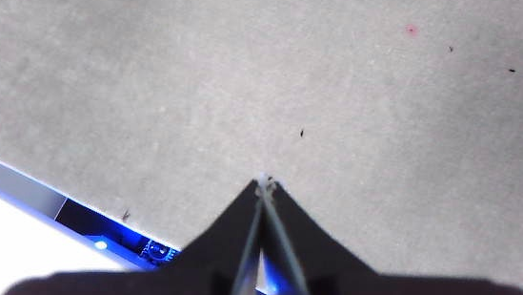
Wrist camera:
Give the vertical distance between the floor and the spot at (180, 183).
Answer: approx. 0mm
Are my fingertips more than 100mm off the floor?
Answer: yes
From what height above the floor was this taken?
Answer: approx. 364mm
